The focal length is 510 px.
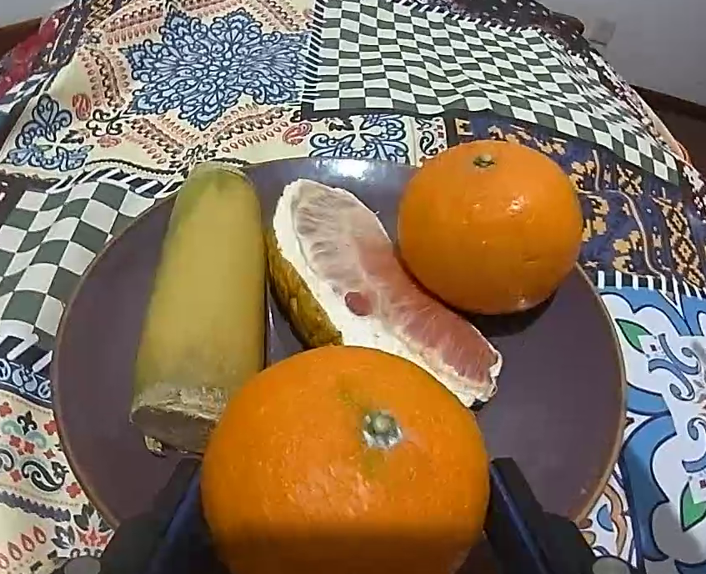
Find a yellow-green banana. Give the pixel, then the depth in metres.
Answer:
(203, 299), 0.144 metres

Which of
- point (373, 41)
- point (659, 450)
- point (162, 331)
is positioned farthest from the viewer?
point (373, 41)

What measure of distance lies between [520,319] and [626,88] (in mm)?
407

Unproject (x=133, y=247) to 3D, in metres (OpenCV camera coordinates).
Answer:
(-0.084, -0.017, 0.184)

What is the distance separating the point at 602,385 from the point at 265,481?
122 mm

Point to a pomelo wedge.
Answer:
[375, 284]

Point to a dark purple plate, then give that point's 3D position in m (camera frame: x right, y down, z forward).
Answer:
(558, 400), at (0.069, 0.037, 0.159)

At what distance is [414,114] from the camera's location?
274mm

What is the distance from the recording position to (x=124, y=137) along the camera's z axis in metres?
0.26

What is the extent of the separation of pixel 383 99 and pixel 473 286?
158mm

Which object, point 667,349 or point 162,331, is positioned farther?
point 667,349

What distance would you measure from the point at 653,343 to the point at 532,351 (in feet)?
0.20

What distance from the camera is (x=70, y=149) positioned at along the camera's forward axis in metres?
0.24

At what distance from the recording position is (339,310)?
0.16 metres

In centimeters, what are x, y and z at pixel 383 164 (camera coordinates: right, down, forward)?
(1.4, -5.7, 23.4)

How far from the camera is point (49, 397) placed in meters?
0.14

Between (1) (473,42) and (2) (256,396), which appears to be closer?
(2) (256,396)

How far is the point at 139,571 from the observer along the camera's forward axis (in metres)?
0.07

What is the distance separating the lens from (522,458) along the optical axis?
146mm

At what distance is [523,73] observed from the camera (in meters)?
0.35

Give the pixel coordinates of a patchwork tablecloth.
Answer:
(198, 75)
